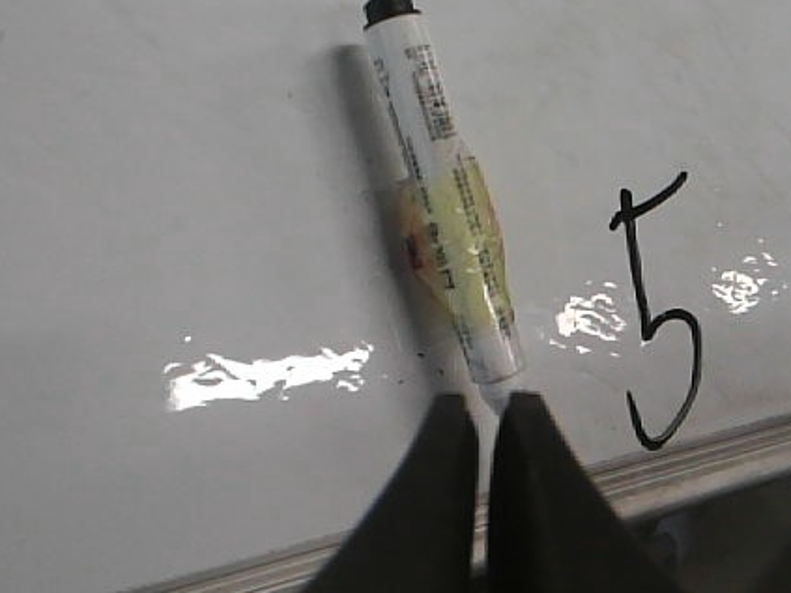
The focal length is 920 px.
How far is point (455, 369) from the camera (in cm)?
26.5
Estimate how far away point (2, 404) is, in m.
0.211
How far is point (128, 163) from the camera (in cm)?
22.7
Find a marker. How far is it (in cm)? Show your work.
Position in the image: (462, 236)
Edge pixels: (414, 193), (481, 177)
Size in pixels = √((481 − 414)² + (193 − 177)²) = 69 px
Actual size ≈ 1.9 cm
Depth = focal length × actual size / size in pixels = 920 × 1.9 / 69 = 25.3 cm
